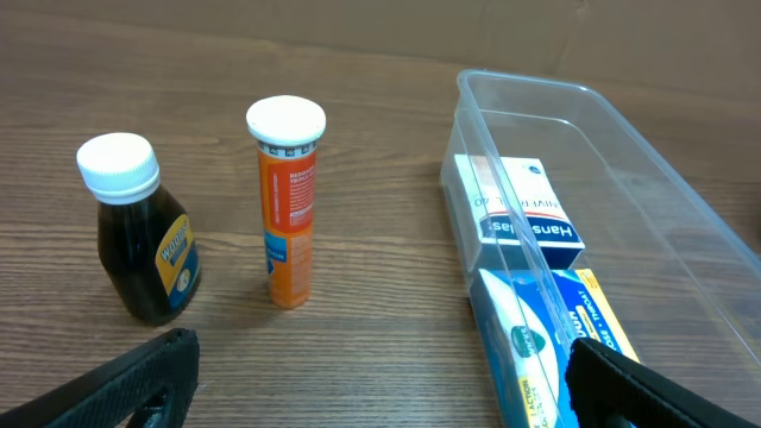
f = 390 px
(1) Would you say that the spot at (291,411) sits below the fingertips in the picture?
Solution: Yes.
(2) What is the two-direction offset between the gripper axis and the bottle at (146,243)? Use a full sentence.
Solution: It's 11.7 cm to the left and 2.4 cm down in the gripper's frame.
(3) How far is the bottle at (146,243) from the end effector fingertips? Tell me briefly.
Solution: Estimated at 15.2 cm.
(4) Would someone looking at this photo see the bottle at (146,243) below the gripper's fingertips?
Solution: No.
